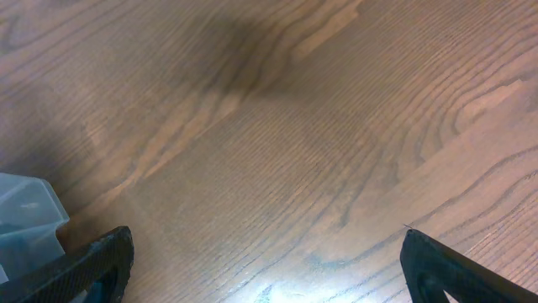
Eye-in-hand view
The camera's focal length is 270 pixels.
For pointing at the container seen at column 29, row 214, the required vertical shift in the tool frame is down.
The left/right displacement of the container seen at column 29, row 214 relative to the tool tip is 276 mm to the left.
